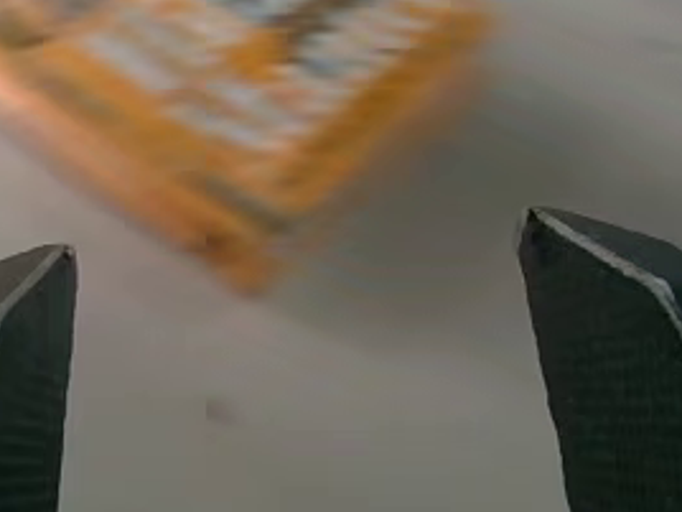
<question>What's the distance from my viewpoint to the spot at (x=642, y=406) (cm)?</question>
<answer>approximately 8.0 centimetres</answer>
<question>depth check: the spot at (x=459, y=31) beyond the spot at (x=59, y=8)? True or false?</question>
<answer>true</answer>
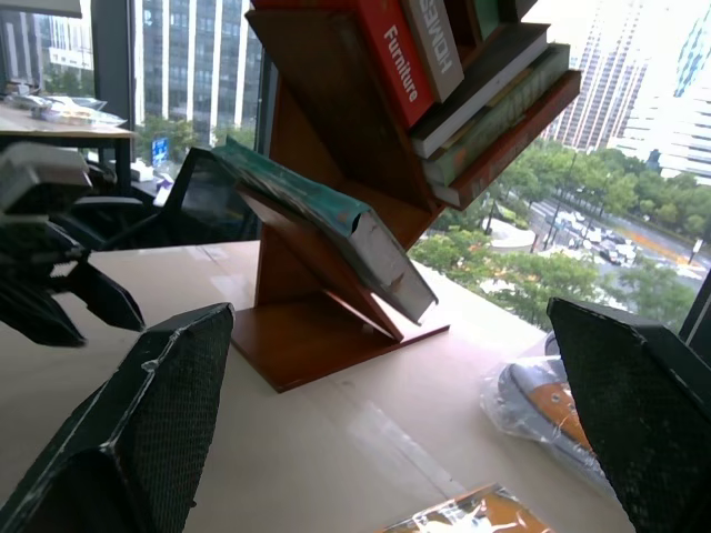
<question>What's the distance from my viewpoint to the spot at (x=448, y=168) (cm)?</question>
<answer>approximately 43.4 centimetres</answer>
